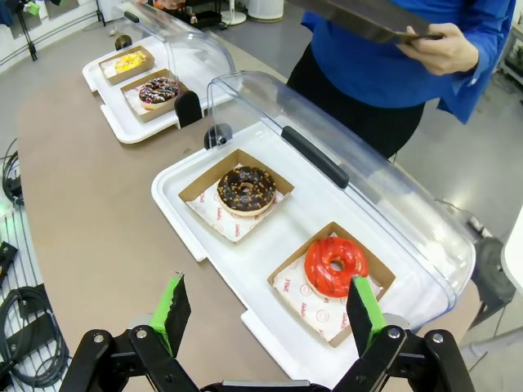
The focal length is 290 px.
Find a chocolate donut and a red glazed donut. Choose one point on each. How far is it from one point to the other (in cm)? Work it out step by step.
Chocolate donut: at (248, 188), depth ≈ 48.0 cm
Red glazed donut: at (337, 251), depth ≈ 40.8 cm
Offset across the image ≈ 15.9 cm
Depth offset = 48.0 - 40.8 = 7.2 cm
Distance = √(offset across the image² + depth offset²) = √(15.9² + 7.2²) = 17.5 cm
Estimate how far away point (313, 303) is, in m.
0.399
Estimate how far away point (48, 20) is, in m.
2.174
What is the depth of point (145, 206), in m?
0.485
